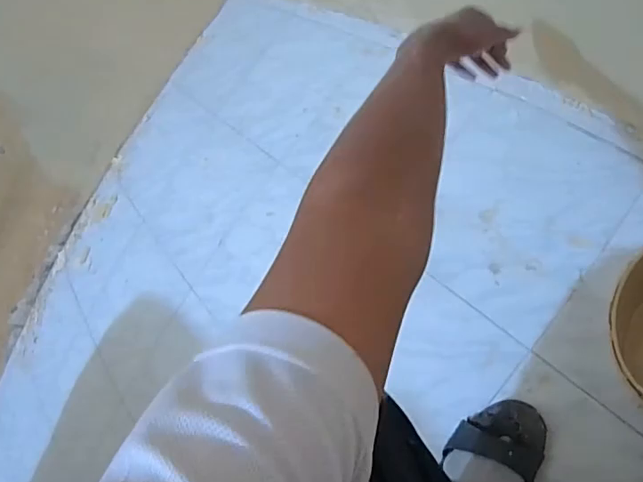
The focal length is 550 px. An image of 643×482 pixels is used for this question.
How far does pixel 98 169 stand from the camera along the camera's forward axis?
4.793 feet

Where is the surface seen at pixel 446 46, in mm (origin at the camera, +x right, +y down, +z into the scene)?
(106, -173, 454)

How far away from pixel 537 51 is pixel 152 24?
43.75 inches

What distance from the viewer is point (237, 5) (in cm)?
136.9

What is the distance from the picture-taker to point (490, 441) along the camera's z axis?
1.980ft

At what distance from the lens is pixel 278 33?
121.6cm

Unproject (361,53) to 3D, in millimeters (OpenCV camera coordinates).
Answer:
(69, -353, 986)

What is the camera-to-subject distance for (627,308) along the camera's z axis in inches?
22.01

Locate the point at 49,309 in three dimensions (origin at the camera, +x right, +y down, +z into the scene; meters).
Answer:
(-0.800, 0.186, 1.448)

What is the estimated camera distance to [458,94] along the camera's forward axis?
0.865 metres

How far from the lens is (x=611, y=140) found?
0.683 meters

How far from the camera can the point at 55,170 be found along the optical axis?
1.421 m

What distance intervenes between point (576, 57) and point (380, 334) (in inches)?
21.91

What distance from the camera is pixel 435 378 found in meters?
0.710
